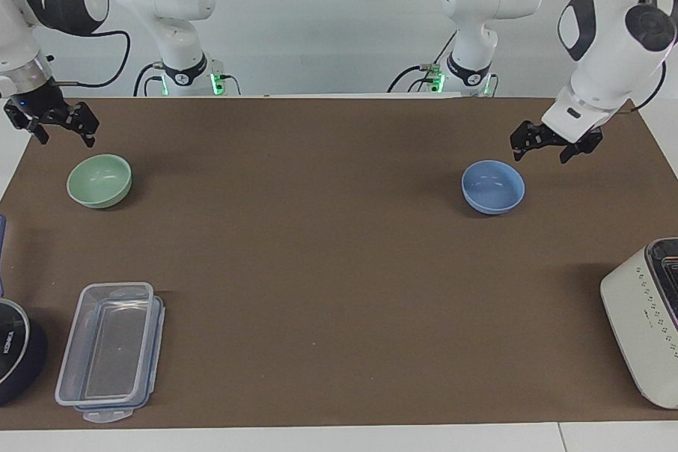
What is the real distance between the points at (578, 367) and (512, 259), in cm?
23.2
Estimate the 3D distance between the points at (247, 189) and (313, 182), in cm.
15.6
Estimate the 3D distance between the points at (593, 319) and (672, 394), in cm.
17.7
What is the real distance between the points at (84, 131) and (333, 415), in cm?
68.3
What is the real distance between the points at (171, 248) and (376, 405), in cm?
51.7
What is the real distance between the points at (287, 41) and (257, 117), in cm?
75.6
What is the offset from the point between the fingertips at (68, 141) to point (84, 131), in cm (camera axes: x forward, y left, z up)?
-4.6, -5.5, 1.5
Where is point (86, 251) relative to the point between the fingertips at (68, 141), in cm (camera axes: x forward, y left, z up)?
6.8, 0.0, -22.4
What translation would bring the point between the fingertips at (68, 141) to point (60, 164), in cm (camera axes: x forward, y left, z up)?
20.0, 13.3, -3.4
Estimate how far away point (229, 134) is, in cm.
116.9
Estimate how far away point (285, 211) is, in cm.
103.9
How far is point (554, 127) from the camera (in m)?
0.722
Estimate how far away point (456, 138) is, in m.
1.170
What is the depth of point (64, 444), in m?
0.763
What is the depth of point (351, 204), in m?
1.050
